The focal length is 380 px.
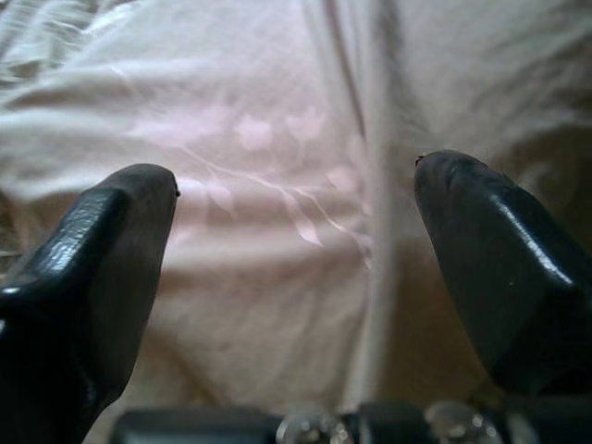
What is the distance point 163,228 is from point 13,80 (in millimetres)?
265

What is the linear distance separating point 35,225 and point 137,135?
0.253ft

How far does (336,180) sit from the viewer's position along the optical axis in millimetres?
165

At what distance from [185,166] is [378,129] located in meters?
0.102

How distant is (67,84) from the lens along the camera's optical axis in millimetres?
245

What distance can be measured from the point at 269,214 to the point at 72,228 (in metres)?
0.113

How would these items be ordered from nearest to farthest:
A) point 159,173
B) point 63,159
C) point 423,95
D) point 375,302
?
point 159,173 < point 375,302 < point 423,95 < point 63,159

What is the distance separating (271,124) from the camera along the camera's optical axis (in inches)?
7.73

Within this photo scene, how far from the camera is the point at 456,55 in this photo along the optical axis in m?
0.190

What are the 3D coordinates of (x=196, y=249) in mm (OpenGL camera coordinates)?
(-45, -14, -174)

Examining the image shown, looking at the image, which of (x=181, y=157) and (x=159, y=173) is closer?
(x=159, y=173)

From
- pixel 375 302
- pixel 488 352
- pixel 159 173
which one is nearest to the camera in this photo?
pixel 488 352

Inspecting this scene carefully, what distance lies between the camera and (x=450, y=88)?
180 mm

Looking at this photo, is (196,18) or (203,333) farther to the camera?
(196,18)

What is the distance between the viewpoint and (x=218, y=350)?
0.524 feet

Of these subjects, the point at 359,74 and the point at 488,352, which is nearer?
the point at 488,352

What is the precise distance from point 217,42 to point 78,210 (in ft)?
0.701

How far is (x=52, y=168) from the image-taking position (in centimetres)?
21.9

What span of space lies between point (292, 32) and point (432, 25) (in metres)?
0.083

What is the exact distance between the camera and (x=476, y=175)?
0.076 metres

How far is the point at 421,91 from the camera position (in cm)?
18.0

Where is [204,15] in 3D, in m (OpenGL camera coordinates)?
(-0.063, 0.146, -0.263)

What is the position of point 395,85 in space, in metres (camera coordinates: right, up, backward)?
(0.051, 0.066, -0.181)
